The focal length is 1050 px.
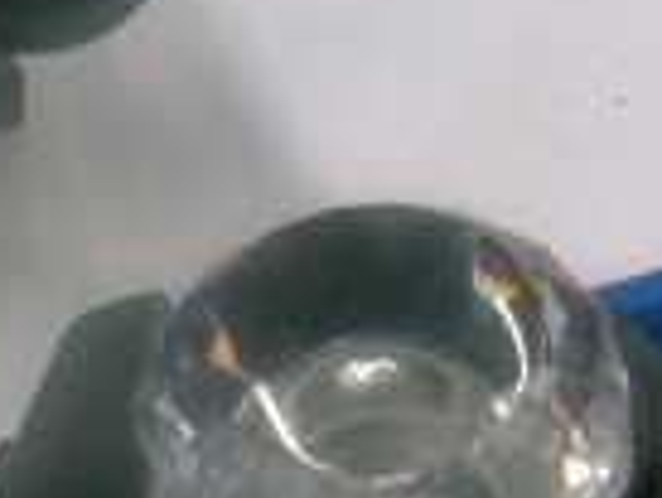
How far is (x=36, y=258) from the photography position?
0.863 ft

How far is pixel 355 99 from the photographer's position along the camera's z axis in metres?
0.308

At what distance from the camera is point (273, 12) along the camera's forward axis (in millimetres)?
341

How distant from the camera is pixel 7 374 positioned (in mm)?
236

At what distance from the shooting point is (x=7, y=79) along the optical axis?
0.196m

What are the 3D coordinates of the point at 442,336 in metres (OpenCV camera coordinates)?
(0.008, 0.006, 0.077)

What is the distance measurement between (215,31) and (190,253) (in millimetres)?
98

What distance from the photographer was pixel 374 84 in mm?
313

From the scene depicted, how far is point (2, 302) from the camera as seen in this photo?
0.828 ft

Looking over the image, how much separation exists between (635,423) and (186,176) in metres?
0.220

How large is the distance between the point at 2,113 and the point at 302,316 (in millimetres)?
139

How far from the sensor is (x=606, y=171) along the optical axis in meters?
0.286

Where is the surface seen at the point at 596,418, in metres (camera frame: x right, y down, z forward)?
(0.018, 0.012, 0.073)

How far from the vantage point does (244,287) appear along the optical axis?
8.0 centimetres

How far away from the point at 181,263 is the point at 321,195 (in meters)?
0.043

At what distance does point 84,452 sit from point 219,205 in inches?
8.14

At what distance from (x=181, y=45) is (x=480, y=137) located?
98 mm

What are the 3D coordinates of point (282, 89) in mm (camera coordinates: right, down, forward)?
(-15, -46, 312)
